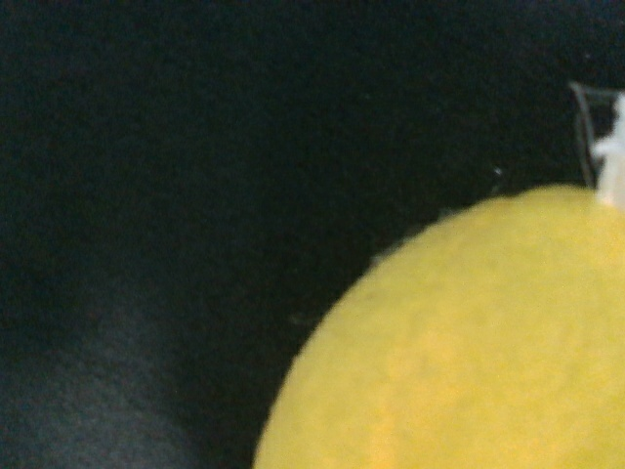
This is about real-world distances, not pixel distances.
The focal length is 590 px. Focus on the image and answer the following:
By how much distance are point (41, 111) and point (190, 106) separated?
0.026 m

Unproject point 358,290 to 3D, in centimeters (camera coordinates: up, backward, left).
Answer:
(-0.6, -6.4, -0.5)

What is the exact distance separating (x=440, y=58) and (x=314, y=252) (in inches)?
1.56

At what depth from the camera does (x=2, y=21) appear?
10.4 cm

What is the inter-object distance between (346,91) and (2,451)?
86 mm

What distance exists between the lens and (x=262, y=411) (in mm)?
102

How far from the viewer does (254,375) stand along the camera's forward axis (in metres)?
0.102

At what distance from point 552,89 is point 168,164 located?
6.7cm

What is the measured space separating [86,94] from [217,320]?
0.149ft

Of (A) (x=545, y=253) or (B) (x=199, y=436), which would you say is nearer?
(A) (x=545, y=253)

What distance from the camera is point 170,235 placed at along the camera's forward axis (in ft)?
0.338

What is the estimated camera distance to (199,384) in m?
0.103

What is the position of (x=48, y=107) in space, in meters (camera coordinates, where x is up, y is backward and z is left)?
(0.022, -0.104, 0.046)

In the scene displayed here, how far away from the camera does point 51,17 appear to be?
0.104 meters

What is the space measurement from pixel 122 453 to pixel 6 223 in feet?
0.146

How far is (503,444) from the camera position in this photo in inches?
1.76

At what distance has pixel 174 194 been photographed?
0.103 m

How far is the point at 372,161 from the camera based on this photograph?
10.2cm

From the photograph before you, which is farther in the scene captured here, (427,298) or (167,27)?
(167,27)

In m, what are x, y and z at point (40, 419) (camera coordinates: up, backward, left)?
(-0.032, -0.103, 0.047)

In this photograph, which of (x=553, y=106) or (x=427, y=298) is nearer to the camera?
(x=427, y=298)
